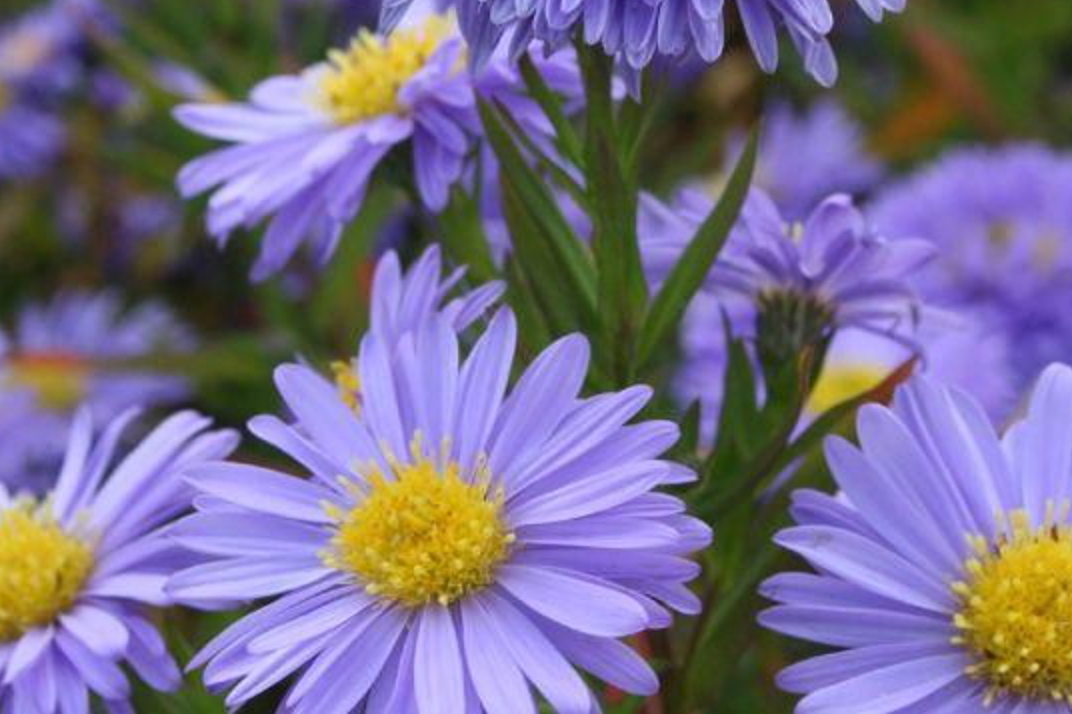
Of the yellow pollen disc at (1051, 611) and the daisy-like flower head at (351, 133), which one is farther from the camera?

The daisy-like flower head sits farther back.

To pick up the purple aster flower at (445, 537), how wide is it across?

It measures about 33 millimetres.

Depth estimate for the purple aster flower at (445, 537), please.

That's 170 millimetres.

